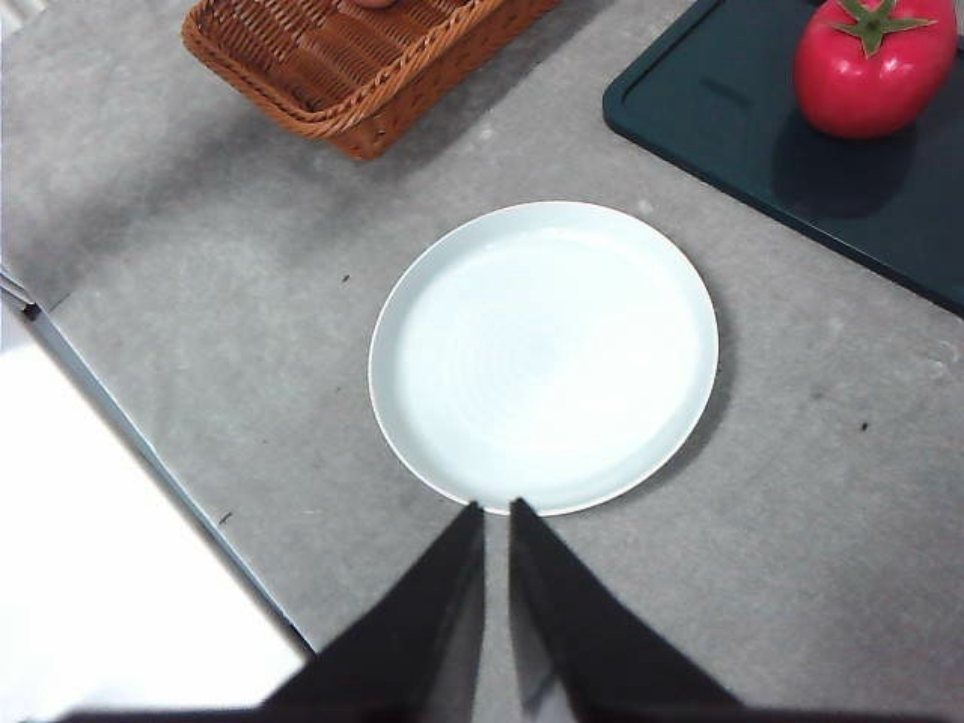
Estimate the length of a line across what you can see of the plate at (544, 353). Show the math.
Actual span ~ 18.3 cm
Opposite edges: (369, 358), (716, 358)
Apparent span = 716 - 369 = 347 px
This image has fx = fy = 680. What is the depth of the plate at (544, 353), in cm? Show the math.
Distance from the camera = focal length * actual span / apparent span = 680 * 18.3 / 347 = 35.9 cm
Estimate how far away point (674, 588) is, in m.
0.31
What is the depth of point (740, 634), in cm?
29.3
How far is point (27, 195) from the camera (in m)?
0.53
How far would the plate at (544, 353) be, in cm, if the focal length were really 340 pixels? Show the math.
Distance from the camera = focal length * actual span / apparent span = 340 * 18.3 / 347 = 17.9 cm
